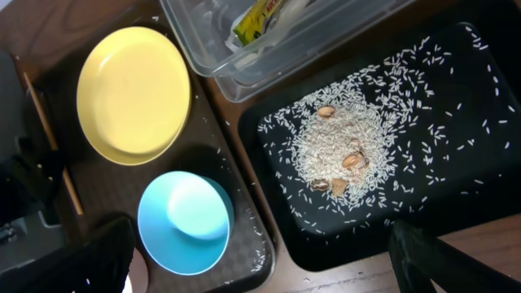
<question>From the gripper, is the blue bowl near [185, 210] toward the left or right edge of the image?</question>
<answer>Left</answer>
<question>Tell me: right or left, which way does the brown tray near [111, 184] have to move to be centred across the width of the photo?</question>
<answer>Right</answer>
